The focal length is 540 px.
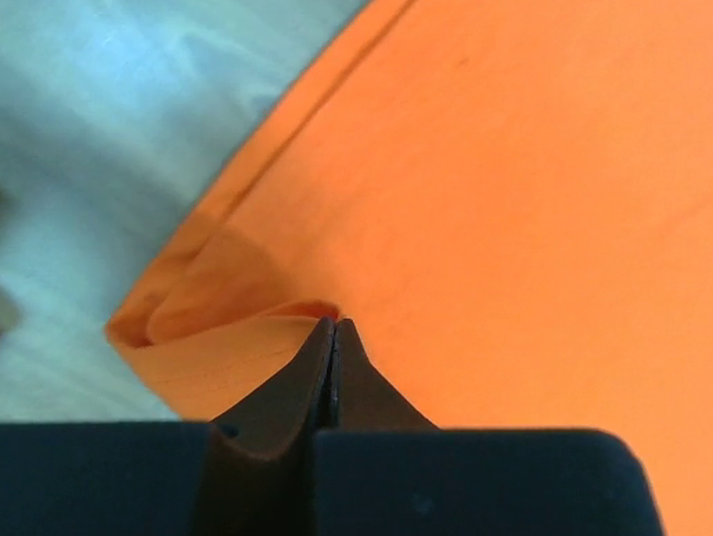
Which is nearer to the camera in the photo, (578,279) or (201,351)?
(201,351)

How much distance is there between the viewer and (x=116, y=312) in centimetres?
17.7

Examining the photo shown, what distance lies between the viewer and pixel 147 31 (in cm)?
16.2

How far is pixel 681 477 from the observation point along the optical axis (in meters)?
0.28

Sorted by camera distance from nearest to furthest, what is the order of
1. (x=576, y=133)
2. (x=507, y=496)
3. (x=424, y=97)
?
(x=507, y=496), (x=424, y=97), (x=576, y=133)

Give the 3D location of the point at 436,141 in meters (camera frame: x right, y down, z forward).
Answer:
(0.029, -0.046, 0.197)

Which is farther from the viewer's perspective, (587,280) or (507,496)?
(587,280)

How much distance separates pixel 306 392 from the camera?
0.306 feet

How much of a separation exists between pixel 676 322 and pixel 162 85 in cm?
24.1

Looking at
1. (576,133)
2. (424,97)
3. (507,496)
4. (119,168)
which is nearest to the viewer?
(507,496)

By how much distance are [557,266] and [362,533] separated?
0.21 metres

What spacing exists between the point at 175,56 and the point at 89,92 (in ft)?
0.09

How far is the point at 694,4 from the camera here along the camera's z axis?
216mm

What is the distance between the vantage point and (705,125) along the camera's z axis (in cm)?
23.1

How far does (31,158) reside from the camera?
6.33 inches

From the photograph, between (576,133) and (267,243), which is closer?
(267,243)

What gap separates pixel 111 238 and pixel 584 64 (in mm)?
184

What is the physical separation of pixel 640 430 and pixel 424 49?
0.20 m

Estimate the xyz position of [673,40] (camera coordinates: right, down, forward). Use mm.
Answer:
(129, -92, 217)

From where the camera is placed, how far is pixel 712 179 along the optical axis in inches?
9.40

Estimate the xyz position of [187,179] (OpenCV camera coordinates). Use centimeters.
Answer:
(-5.5, -2.9, 17.5)

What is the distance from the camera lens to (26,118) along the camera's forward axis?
0.519ft

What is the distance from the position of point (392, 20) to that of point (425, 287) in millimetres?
96
